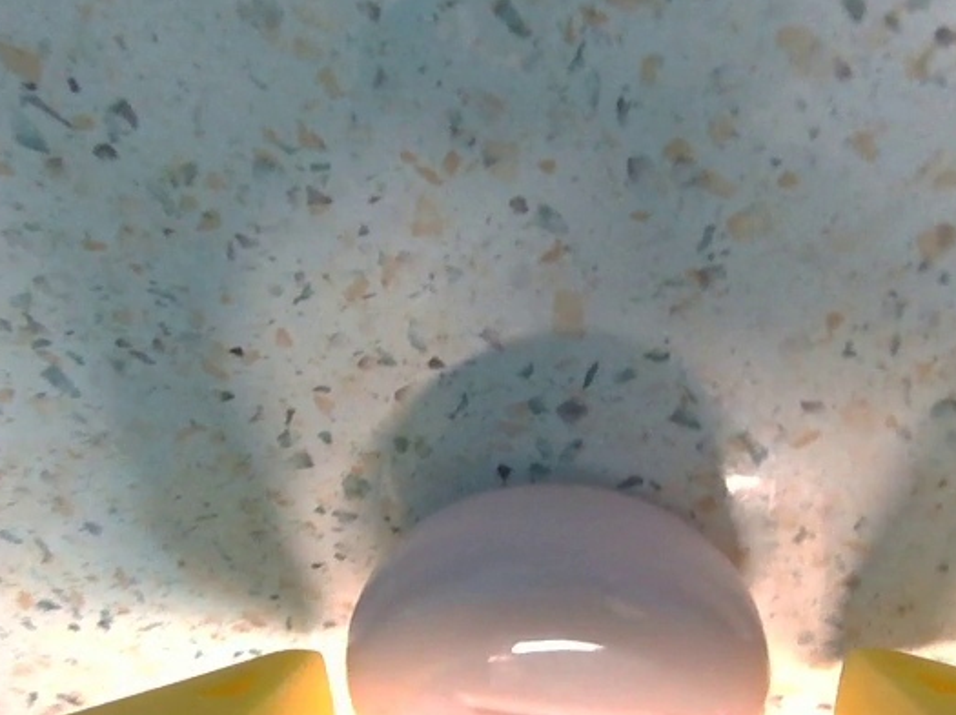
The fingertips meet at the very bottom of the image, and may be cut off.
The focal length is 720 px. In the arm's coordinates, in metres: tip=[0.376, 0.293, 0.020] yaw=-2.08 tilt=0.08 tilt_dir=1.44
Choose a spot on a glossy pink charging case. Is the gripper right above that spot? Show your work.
Glossy pink charging case: at (558, 644)
Going straight down, the gripper lands at: (583, 686)
Error right in the image ~ -0.002 m
Error up in the image ~ 0.018 m
Image right, in the arm's axes = (cos(yaw), sin(yaw)) = (cos(-2.08), sin(-2.08)) = (-0.487, -0.873)
Image up, in the arm's axes = (-sin(yaw), cos(yaw)) = (0.873, -0.487)
Move = error right * image right + error up * image up = -0.002 * (-0.487, -0.873) + 0.018 * (0.873, -0.487) = (0.017, -0.007) m
Goal = tip + move = (0.376, 0.293) + (0.017, -0.007) = (0.393, 0.286) m
Length of the move = sqrt(0.017**2 + (-0.007)**2) = 0.018 m
Lined up (within 0.02 m)? 0.018 < 0.02, so yes
